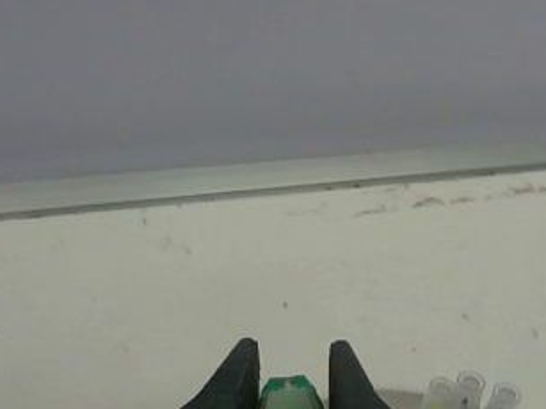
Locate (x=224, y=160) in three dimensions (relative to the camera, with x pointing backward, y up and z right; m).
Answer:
(-0.444, 0.027, -0.029)

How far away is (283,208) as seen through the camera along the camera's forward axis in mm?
419

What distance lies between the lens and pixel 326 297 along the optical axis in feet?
1.269

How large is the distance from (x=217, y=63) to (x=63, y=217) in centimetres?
12.0

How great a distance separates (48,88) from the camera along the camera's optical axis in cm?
37.3

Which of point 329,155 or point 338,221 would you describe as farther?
point 329,155

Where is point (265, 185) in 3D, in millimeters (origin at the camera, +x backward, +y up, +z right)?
(-433, 11, -4)

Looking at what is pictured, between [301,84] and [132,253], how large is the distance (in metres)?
0.136

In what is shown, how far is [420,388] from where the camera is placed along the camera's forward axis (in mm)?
362

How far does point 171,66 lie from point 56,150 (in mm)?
87

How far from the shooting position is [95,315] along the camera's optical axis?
14.15 inches

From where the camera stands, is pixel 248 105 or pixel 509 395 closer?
pixel 509 395

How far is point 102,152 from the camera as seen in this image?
418mm

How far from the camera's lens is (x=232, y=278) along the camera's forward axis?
1.262ft

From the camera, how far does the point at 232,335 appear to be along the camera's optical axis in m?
0.364

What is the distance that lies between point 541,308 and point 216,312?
19.6cm

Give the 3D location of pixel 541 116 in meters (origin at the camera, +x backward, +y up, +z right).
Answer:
(-0.492, 0.063, 0.193)

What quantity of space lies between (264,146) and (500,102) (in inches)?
6.52

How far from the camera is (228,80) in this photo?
1.300 ft

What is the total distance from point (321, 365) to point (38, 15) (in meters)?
0.218

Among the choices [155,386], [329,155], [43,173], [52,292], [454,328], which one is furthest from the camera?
[329,155]

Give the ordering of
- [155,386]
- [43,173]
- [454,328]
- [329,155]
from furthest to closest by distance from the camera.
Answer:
[329,155], [43,173], [454,328], [155,386]

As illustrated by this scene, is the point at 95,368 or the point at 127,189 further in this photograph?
the point at 127,189
